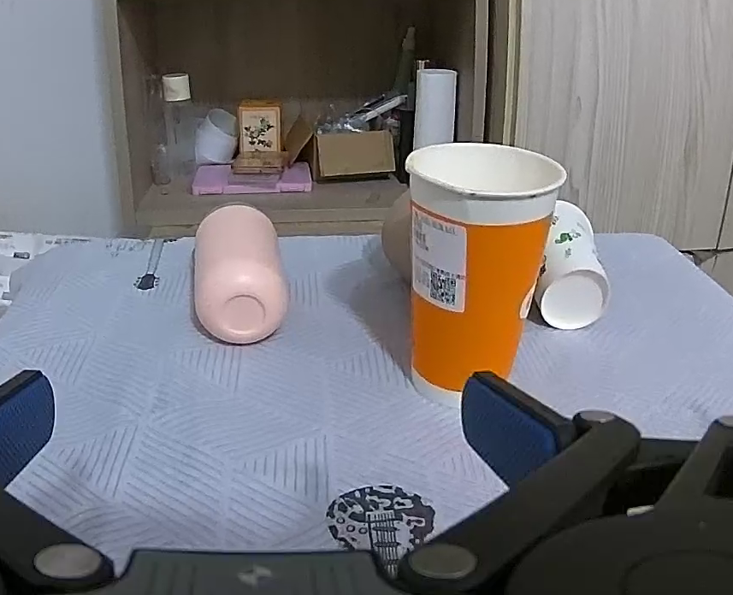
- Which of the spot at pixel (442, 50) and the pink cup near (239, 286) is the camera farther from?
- the spot at pixel (442, 50)
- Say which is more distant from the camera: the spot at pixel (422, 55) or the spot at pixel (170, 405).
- the spot at pixel (422, 55)
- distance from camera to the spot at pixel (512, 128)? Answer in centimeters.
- 77.3 cm
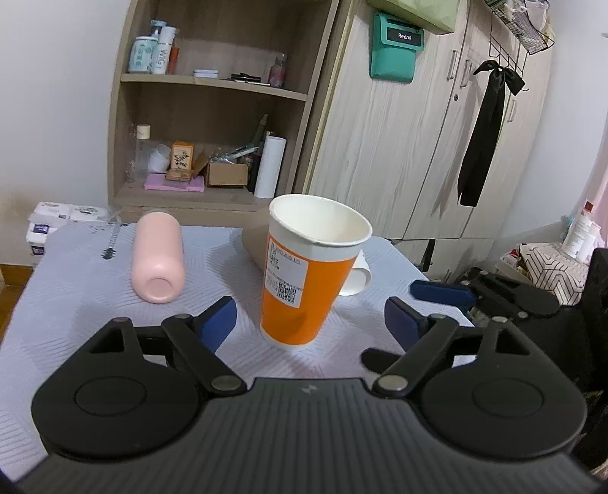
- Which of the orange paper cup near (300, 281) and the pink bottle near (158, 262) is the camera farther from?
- the pink bottle
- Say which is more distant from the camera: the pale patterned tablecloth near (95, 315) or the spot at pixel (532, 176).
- the spot at pixel (532, 176)
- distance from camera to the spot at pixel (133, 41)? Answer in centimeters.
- 45.0 cm
